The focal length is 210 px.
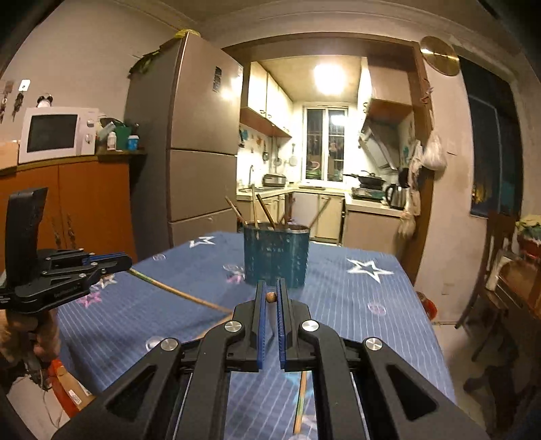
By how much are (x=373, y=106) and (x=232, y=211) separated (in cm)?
146.0

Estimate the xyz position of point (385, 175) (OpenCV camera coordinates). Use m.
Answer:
(1.478, -0.703, 2.308)

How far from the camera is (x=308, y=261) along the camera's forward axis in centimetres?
62.2

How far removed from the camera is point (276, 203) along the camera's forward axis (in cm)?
239.1

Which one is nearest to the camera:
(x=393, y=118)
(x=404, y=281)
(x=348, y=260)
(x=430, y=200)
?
(x=404, y=281)

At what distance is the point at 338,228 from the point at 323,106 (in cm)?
210.8

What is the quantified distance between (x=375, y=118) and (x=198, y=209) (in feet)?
6.131

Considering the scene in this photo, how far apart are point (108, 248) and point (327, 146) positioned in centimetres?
342.6

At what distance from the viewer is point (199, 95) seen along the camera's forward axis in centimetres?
87.8

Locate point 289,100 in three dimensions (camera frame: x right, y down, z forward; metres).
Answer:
(0.327, -2.099, 2.894)

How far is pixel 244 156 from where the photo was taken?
2636 mm

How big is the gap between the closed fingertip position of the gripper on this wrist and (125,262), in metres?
0.179

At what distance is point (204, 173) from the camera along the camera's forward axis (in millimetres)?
1054

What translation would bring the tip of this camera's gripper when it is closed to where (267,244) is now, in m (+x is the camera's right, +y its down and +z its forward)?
(-0.005, -0.007, 0.316)

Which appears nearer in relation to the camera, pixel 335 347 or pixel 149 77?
pixel 335 347

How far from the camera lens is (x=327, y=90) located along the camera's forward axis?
8.125 feet

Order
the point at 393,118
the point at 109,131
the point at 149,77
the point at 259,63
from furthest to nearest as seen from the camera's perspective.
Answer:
the point at 259,63 > the point at 393,118 > the point at 149,77 > the point at 109,131

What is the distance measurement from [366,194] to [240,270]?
70.68 inches

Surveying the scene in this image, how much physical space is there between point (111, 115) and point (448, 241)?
2404mm

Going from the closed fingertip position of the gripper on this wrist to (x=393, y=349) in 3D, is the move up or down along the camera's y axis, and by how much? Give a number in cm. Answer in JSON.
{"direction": "down", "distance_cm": 15.8}

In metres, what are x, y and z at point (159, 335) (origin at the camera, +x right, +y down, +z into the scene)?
(-0.185, 0.176, 0.281)

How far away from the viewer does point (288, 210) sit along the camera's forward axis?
9.749 feet

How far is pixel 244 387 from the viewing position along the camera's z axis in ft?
0.687

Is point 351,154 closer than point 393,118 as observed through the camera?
No

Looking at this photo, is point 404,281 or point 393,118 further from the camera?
point 393,118

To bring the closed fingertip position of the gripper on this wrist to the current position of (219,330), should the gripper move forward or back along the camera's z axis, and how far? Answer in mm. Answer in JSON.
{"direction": "back", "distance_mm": 56}

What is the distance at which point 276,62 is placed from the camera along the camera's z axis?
5.926 feet
